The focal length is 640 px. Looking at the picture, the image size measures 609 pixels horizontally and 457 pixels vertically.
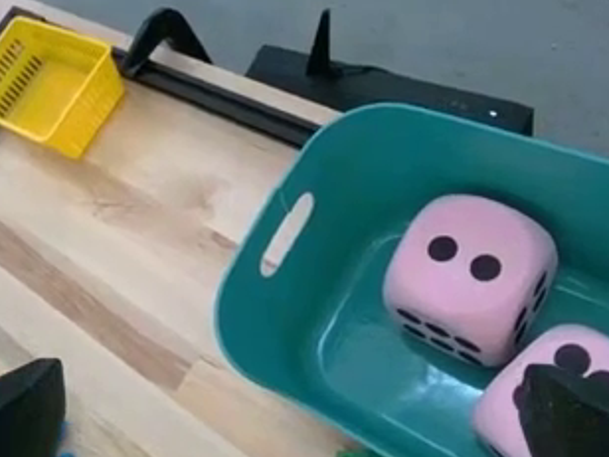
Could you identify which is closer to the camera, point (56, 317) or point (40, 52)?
point (56, 317)

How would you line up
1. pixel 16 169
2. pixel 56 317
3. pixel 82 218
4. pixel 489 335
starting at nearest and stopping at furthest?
pixel 489 335 < pixel 56 317 < pixel 82 218 < pixel 16 169

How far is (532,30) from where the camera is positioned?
5.324 ft

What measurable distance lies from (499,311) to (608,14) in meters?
1.454

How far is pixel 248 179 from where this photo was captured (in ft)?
1.825

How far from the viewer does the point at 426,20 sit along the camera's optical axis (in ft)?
5.660

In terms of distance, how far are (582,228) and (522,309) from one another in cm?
6.3

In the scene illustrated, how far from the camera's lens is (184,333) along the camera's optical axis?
505 mm

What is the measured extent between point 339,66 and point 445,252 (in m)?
0.728

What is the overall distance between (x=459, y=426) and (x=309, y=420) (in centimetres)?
10.1

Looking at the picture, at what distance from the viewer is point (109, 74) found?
2.000ft

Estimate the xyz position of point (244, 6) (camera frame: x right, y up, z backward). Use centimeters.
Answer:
(-18.4, 64.9, -193.2)

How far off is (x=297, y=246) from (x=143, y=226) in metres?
0.198

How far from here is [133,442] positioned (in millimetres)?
473

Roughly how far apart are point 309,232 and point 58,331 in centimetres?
25.8

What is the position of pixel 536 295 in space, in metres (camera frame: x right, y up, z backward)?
(0.135, -0.040, -0.392)

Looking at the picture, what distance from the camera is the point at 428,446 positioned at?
416 mm

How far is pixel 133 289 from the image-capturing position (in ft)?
1.760

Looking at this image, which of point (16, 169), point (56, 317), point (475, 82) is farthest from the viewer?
point (475, 82)

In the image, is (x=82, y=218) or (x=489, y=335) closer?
(x=489, y=335)

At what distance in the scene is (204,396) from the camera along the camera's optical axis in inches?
18.70

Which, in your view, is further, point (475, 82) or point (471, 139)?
point (475, 82)

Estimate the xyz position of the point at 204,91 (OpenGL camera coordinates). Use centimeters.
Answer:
(-9.5, 12.6, -60.2)
